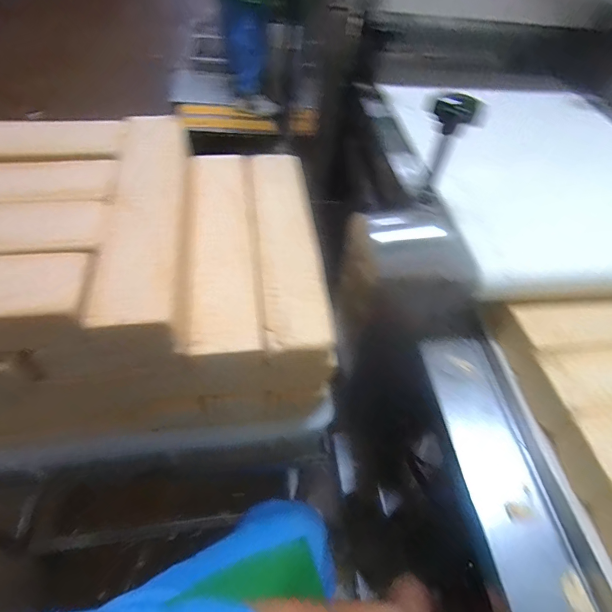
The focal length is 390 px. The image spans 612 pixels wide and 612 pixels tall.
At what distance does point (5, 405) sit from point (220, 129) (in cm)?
190.6

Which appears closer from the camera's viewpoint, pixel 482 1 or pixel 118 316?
pixel 118 316

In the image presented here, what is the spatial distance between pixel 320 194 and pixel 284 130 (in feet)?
4.963

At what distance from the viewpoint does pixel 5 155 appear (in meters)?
0.482

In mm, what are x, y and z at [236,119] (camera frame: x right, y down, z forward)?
(-371, -1000, 2113)

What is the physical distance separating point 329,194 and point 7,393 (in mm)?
723

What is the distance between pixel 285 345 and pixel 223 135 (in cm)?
194.0

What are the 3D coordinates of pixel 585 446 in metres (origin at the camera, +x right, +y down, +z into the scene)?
(0.281, 0.141, 0.396)

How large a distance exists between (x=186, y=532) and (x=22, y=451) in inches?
24.26

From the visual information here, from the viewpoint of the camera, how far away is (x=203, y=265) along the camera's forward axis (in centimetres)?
45.3

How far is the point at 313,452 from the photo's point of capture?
2.160 ft

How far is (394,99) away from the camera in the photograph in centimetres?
73.7

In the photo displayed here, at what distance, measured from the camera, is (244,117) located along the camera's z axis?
216.7cm

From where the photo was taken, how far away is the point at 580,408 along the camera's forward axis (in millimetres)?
416

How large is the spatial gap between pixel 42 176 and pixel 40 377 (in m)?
0.231

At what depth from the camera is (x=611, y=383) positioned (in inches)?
17.31

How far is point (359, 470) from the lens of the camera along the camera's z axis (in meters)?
1.057

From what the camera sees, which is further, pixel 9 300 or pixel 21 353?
pixel 21 353

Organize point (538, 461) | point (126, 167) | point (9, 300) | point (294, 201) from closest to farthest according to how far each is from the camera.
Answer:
point (9, 300) → point (538, 461) → point (126, 167) → point (294, 201)

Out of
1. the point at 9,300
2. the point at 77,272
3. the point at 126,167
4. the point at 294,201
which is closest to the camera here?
the point at 9,300

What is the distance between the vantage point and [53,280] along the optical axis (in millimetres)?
364

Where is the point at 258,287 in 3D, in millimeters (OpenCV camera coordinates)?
(-55, -21, 452)

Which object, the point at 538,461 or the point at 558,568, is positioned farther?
the point at 538,461
